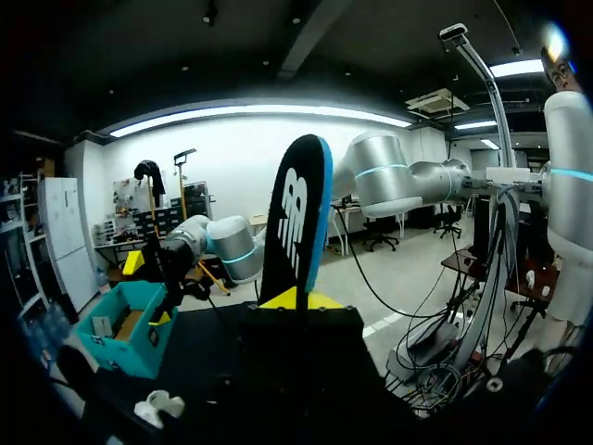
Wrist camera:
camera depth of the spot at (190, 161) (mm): 2665
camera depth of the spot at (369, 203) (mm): 375
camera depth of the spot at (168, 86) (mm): 2027
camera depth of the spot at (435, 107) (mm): 2653
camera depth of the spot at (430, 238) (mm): 3140
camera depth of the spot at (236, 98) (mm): 2451
